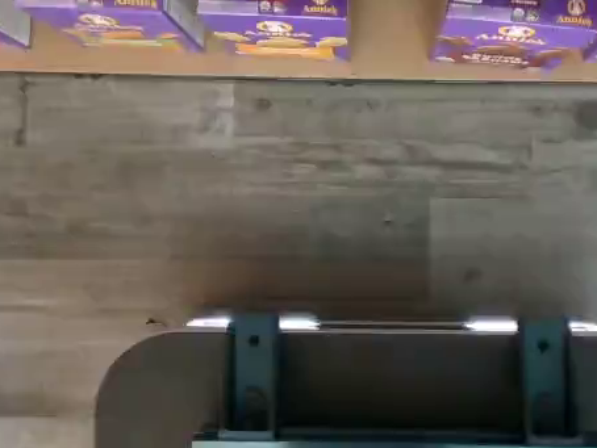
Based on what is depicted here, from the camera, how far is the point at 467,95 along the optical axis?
97.9 centimetres

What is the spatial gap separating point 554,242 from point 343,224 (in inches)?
10.39

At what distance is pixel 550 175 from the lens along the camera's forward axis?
0.974m

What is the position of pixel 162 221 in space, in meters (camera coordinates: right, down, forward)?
(-0.173, -0.003, 1.018)

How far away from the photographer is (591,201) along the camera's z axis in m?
0.971

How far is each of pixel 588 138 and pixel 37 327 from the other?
73.2 cm

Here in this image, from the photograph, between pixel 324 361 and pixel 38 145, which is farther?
pixel 38 145

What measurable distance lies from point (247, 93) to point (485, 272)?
1.231 ft

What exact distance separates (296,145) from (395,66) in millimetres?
160

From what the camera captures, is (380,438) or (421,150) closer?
(380,438)

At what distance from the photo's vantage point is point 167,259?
1.017m

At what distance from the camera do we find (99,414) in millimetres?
678

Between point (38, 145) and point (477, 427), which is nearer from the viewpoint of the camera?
point (477, 427)

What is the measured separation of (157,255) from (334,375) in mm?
422

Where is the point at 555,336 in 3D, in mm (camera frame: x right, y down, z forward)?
(208, 91, 633)

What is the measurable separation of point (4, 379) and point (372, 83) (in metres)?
0.598

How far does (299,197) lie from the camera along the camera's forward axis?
39.42 inches

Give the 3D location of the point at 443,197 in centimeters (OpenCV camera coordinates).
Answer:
(18.2, -3.3, 98.4)

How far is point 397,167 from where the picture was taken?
38.93 inches

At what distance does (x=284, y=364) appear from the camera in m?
0.664

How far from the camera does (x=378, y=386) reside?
66.0 cm
